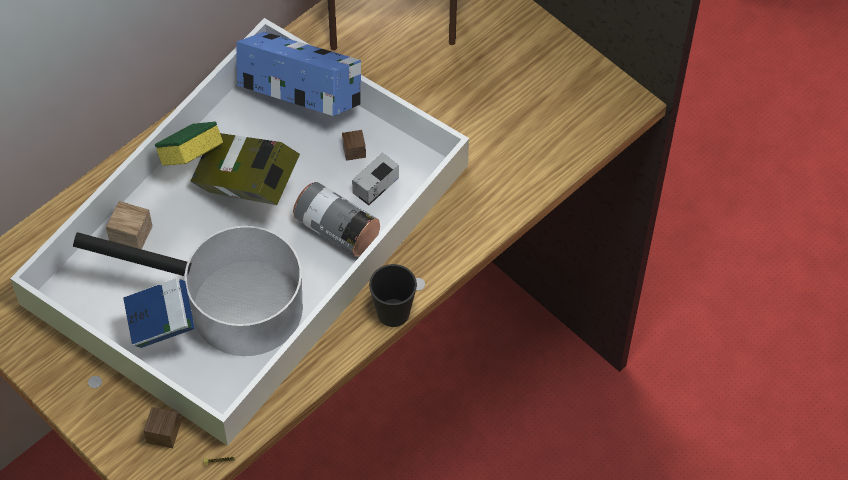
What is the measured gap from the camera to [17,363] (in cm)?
281.8

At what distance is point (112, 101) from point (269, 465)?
34.83 inches

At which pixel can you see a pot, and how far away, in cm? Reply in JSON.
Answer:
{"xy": [231, 285], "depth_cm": 288.3}

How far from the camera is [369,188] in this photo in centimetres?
293.6

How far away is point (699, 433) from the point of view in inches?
147.90

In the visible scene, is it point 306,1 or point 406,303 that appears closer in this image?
point 406,303

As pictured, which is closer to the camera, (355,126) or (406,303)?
(406,303)

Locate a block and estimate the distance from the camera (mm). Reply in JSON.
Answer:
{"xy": [129, 225], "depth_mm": 2885}

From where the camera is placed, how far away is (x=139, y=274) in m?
2.897

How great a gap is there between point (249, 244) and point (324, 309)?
16.6 centimetres

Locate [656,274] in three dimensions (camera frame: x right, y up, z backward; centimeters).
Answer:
(47.8, -7.1, -394.9)

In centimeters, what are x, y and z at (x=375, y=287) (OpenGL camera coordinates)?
(-7.1, -7.0, -282.6)

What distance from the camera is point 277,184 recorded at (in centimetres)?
283.8

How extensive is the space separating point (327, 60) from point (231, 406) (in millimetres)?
583

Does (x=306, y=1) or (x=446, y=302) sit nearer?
(x=306, y=1)

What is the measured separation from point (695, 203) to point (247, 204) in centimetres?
136.9

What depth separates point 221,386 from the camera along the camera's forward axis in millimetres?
2797

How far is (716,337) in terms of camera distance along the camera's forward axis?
12.701ft

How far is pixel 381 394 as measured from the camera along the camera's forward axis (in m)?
3.797
